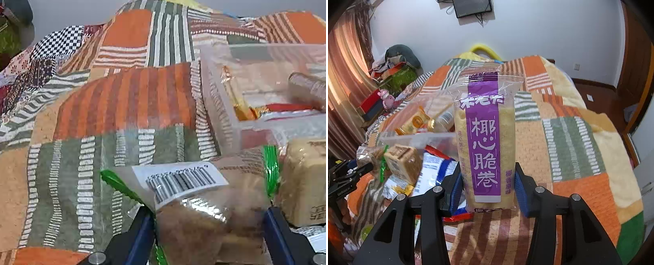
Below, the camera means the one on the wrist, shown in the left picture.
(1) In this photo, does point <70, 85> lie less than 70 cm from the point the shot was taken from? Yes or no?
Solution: yes
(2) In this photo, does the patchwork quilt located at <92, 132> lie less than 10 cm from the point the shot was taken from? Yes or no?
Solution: no
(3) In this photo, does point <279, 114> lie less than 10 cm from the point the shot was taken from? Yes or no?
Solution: no
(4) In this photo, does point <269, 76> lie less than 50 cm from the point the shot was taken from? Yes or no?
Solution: yes
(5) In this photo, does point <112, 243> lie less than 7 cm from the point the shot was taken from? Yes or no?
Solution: no
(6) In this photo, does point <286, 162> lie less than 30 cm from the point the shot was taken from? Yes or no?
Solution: yes
